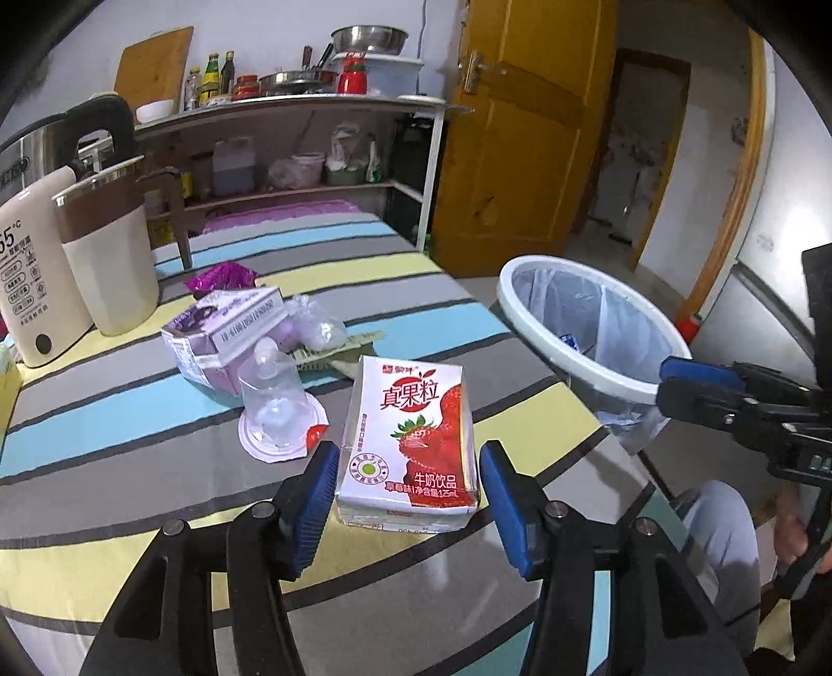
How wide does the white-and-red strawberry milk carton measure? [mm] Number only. 51
